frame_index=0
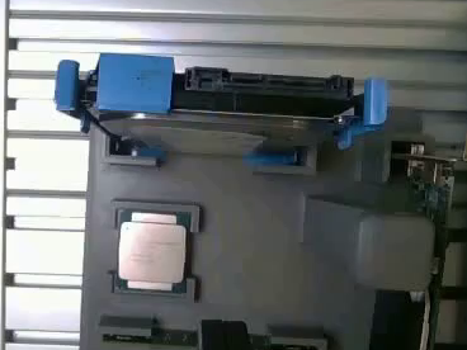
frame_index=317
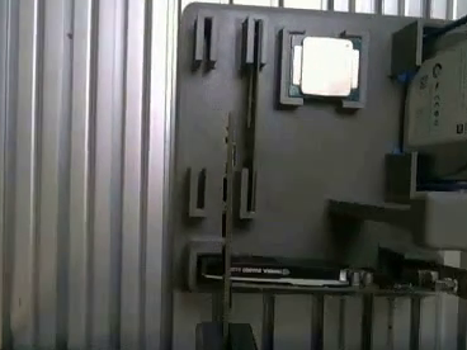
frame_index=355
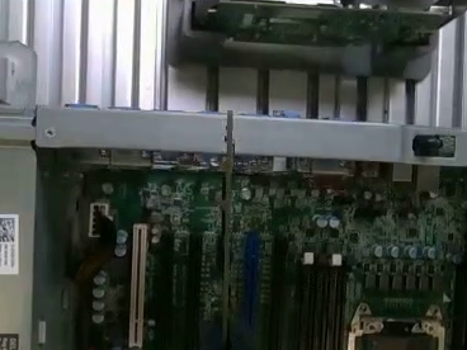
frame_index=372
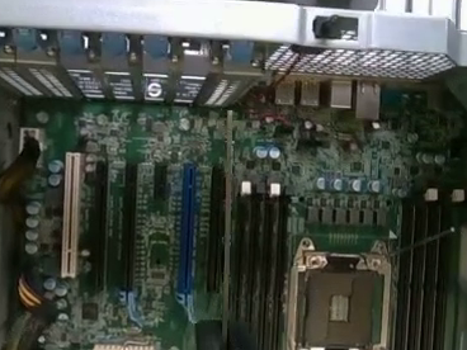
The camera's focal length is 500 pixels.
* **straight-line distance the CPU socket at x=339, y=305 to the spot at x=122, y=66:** 24.0 cm
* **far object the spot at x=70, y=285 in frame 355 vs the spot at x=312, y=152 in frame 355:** the spot at x=70, y=285 in frame 355
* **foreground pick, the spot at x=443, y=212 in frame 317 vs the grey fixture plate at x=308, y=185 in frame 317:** the spot at x=443, y=212 in frame 317
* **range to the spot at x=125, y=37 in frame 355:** 37.6 cm
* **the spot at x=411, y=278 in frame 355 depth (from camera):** 38.8 cm
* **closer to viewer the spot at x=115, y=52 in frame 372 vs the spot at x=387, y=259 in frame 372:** the spot at x=115, y=52 in frame 372
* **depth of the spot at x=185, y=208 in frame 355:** 36.4 cm
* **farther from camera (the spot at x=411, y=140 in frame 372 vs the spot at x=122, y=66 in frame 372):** the spot at x=411, y=140 in frame 372
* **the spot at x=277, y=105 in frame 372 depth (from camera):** 37.0 cm
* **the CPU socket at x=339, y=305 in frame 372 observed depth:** 37.9 cm
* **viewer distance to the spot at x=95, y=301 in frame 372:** 34.7 cm
